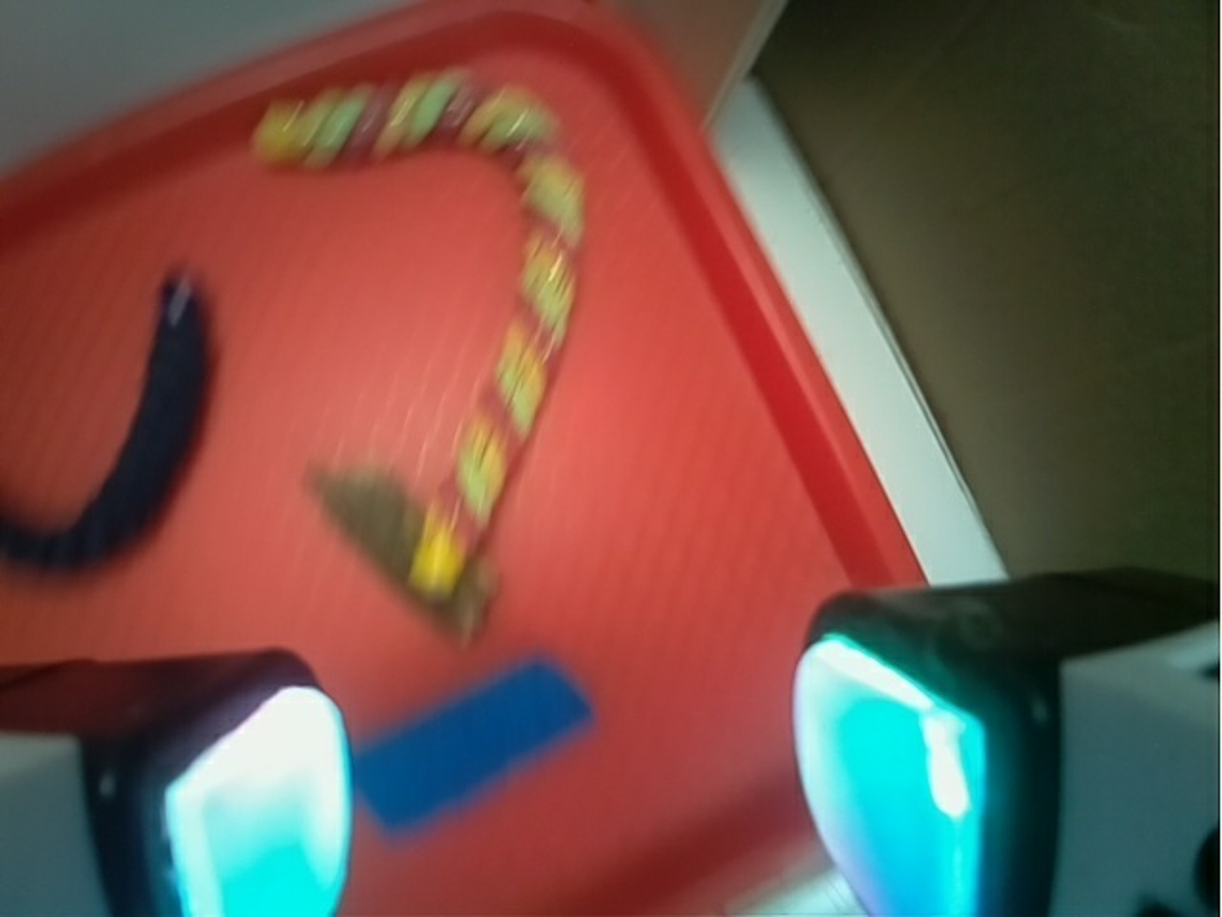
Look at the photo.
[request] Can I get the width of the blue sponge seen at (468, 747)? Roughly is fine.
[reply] 0.03 m
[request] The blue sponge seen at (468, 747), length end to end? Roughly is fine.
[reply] 0.08 m
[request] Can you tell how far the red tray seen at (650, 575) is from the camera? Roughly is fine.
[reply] 0.21 m
